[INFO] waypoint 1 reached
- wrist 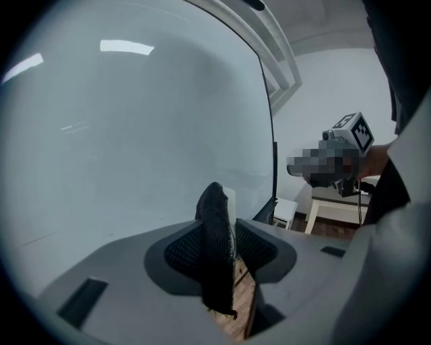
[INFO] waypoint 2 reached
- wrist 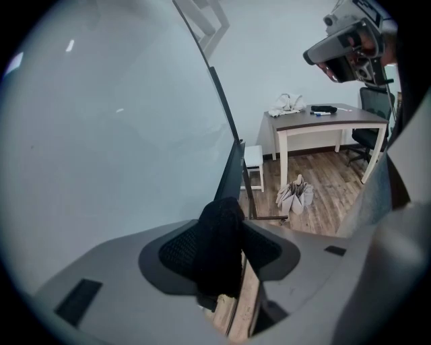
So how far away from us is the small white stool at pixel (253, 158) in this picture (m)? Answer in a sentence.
From where the picture was taken, the small white stool at pixel (253, 158) is about 1.052 metres away.
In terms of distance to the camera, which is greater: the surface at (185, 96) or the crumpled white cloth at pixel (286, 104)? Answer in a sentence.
Of the surface at (185, 96) and the crumpled white cloth at pixel (286, 104), the one sitting further away is the crumpled white cloth at pixel (286, 104).
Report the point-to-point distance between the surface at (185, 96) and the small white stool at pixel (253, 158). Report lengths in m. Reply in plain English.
Straight-line distance, the surface at (185, 96) to the small white stool at pixel (253, 158): 1.001 metres.
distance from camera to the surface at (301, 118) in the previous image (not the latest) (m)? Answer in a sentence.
The surface at (301, 118) in the previous image (not the latest) is at a depth of 1.088 metres.
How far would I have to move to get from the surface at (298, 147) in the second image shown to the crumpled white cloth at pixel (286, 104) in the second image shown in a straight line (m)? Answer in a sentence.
The surface at (298, 147) in the second image shown and the crumpled white cloth at pixel (286, 104) in the second image shown sit about 0.837 metres from each other.
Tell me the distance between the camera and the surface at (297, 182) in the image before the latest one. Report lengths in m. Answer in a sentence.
In camera coordinates, the surface at (297, 182) in the image before the latest one has a depth of 1.308 metres.
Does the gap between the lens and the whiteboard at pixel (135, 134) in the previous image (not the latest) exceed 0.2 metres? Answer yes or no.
No.
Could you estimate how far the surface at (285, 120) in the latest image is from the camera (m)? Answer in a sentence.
The surface at (285, 120) in the latest image lies at roughly 0.724 metres from the camera.
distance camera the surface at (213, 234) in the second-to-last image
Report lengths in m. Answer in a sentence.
The distance from the camera to the surface at (213, 234) in the second-to-last image is 0.086 metres.
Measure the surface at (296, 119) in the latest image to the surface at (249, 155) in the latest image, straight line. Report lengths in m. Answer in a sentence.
The direct distance between the surface at (296, 119) in the latest image and the surface at (249, 155) in the latest image works out to 0.606 metres.
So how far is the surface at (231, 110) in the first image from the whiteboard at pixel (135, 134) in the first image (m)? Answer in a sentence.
Going straight from the surface at (231, 110) in the first image to the whiteboard at pixel (135, 134) in the first image covers 0.235 metres.
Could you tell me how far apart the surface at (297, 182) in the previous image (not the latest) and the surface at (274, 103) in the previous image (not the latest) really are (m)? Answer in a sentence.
Taking depth into account, the surface at (297, 182) in the previous image (not the latest) and the surface at (274, 103) in the previous image (not the latest) are 1.288 metres apart.
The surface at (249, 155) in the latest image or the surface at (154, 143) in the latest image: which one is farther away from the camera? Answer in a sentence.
Between the surface at (249, 155) in the latest image and the surface at (154, 143) in the latest image, the object deeper in the scene is the surface at (249, 155) in the latest image.
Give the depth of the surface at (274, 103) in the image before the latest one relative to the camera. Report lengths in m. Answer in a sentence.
In camera coordinates, the surface at (274, 103) in the image before the latest one has a depth of 1.303 metres.
